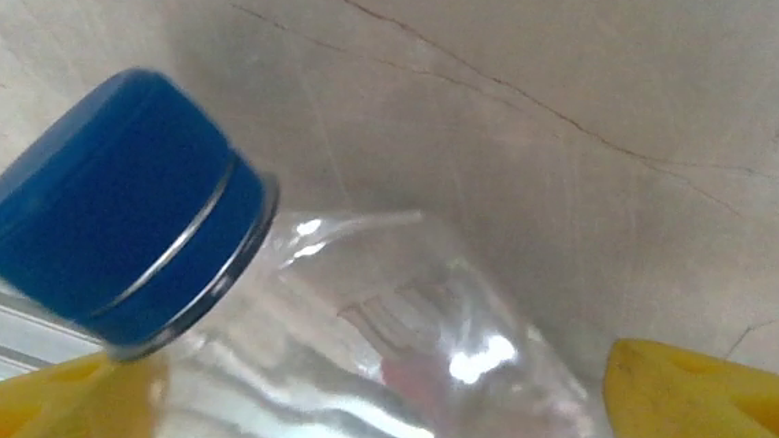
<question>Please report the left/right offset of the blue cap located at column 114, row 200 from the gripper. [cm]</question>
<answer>2.9 centimeters to the left</answer>
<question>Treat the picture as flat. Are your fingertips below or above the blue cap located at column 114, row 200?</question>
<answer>below</answer>
